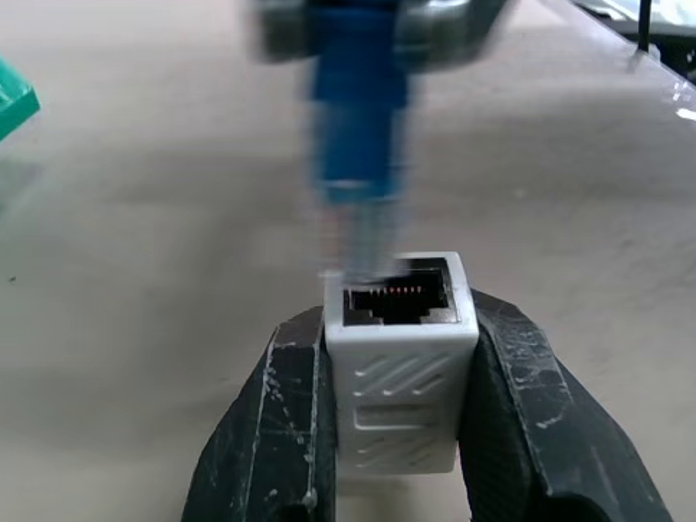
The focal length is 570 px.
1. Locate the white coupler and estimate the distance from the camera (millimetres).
397,358, 78 mm
